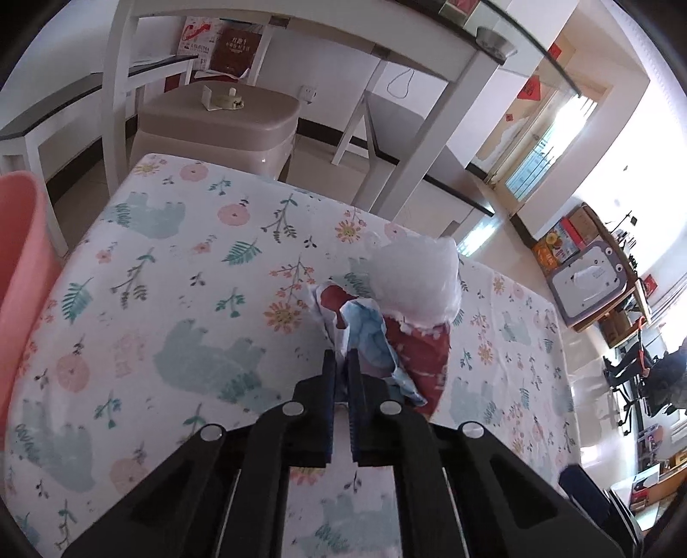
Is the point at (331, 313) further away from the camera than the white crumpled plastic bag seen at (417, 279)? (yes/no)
no

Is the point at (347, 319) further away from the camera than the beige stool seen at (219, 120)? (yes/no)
no

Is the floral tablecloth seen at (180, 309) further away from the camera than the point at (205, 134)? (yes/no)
no

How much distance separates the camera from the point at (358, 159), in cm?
From where the picture was taken, the point at (358, 159) is about 145.3 cm away.

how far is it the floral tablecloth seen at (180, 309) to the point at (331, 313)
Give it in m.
A straight line from the floral tablecloth seen at (180, 309) to the point at (331, 313) would be 0.084 m long.

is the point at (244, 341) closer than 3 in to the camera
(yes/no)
no

